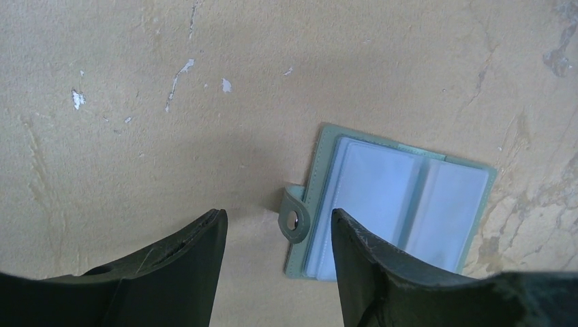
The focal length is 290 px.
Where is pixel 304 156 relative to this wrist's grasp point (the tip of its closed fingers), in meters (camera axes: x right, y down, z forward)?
(0.015, -0.031, 0.035)

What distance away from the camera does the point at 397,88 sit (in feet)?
0.64

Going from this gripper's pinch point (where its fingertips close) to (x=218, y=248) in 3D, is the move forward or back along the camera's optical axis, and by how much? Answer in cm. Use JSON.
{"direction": "back", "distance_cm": 1.9}

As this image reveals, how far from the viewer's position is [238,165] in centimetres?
17.1

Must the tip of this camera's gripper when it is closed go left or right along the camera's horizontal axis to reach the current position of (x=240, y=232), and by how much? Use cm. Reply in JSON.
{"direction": "left", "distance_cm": 2.5}

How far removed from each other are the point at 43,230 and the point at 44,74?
7.6 centimetres

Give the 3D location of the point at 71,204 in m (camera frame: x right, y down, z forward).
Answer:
(-0.113, 0.019, 0.147)

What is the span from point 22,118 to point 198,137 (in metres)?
0.08

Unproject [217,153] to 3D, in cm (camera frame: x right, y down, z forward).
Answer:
(-4.3, -0.7, 16.6)

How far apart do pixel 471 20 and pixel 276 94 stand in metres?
0.15

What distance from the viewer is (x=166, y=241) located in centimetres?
9.6

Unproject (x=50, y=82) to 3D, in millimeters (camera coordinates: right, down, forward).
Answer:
(-113, -39, 135)

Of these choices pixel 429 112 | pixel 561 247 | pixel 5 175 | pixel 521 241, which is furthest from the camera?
pixel 561 247

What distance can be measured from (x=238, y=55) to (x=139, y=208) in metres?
0.10

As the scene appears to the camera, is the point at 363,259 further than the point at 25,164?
No

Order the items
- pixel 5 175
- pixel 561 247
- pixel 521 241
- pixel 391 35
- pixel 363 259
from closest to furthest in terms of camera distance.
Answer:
pixel 363 259 → pixel 5 175 → pixel 391 35 → pixel 521 241 → pixel 561 247

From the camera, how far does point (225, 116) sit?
164 mm

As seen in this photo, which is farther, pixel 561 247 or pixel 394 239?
pixel 561 247

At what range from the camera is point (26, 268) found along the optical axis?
14.7cm

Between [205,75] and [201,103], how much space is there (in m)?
0.01

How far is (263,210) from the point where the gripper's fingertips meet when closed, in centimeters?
3.6

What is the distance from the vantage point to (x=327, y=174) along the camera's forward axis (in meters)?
0.19

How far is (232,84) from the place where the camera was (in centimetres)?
16.1

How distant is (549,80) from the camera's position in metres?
0.24

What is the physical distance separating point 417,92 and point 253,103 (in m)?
0.11

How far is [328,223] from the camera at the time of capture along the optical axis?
0.19 metres

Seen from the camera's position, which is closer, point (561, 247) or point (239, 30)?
point (239, 30)
